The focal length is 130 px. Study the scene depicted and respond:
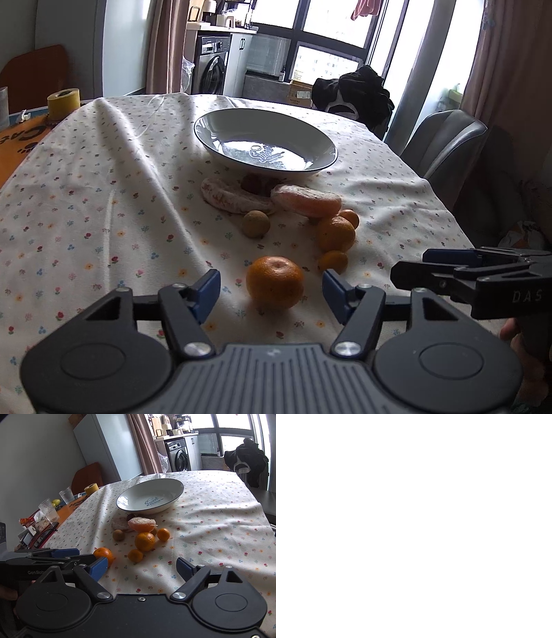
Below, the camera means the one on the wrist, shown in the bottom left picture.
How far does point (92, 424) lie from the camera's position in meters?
0.84

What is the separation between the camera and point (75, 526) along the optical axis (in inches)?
16.92

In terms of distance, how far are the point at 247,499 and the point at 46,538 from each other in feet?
2.47

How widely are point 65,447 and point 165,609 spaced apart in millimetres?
1669

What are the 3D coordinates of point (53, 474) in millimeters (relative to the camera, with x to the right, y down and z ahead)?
(-985, -597, 1085)

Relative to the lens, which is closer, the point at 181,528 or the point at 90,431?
the point at 181,528

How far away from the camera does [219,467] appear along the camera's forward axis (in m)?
2.11

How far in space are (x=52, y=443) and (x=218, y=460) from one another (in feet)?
9.33

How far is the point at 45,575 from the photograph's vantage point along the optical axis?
67mm

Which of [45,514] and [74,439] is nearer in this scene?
[45,514]

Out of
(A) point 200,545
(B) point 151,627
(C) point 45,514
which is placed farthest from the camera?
(C) point 45,514

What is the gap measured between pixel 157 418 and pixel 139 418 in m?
0.53

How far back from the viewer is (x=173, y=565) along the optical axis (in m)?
0.21

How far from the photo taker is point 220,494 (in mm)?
316

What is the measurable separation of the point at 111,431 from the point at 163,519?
1.11m

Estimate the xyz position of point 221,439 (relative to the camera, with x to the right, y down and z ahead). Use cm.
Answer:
(164.6, -182.6, 177.6)

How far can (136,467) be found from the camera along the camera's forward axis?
1.25m

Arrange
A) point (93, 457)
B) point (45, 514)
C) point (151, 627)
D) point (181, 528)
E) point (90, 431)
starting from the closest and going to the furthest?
point (151, 627)
point (181, 528)
point (45, 514)
point (90, 431)
point (93, 457)

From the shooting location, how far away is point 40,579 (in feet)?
0.20

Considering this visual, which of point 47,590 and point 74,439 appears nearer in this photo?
point 47,590

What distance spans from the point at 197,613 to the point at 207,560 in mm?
172

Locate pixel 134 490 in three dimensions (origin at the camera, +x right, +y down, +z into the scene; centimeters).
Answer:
(-2.4, -13.0, 44.0)

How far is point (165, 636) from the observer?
32 mm
